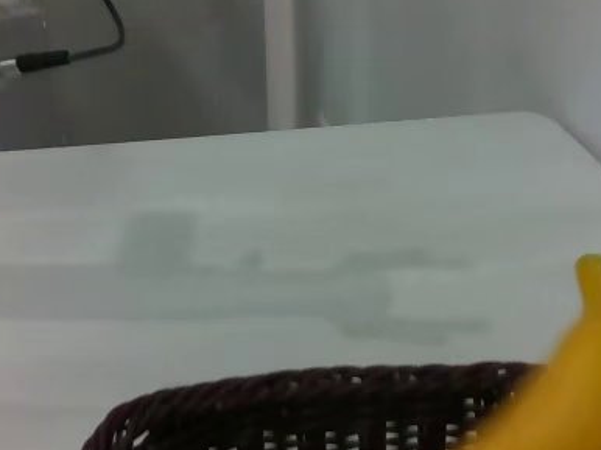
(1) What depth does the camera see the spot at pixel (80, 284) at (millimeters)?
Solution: The spot at pixel (80, 284) sits about 617 millimeters away.
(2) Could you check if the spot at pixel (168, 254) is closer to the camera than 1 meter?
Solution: Yes.
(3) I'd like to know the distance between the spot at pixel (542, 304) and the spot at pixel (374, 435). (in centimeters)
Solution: 27.0 centimeters or so.
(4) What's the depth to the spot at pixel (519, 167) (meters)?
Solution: Roughly 0.771 meters from the viewpoint.
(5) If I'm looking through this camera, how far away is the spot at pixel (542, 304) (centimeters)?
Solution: Close to 59.9 centimeters.
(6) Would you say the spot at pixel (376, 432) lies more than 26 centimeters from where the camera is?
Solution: Yes.
